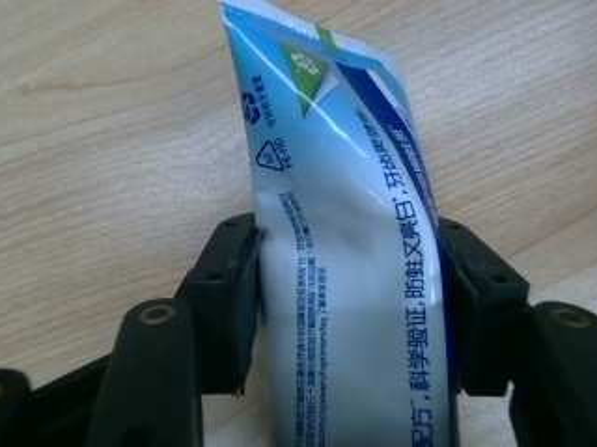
How much more depth does the surface at (71, 241) have than the toothpaste tube located at (342, 270)?
4.8 centimeters
Determine the additional camera distance of the surface at (560, 32) over the surface at (329, 174).
4.4 centimeters
Depth to the surface at (291, 203), please.
7.5 centimeters
camera to the surface at (306, 295) distance pls
7.4 centimeters
Measure the straight-line distance from the surface at (71, 241) to the toothpaste tube located at (342, 270).
9.0 centimeters
What's the camera depth reading for the surface at (237, 319)?
7.1 centimeters
Less than 10 centimeters from the camera: is that where the surface at (485, 317) is? Return a boolean.
true
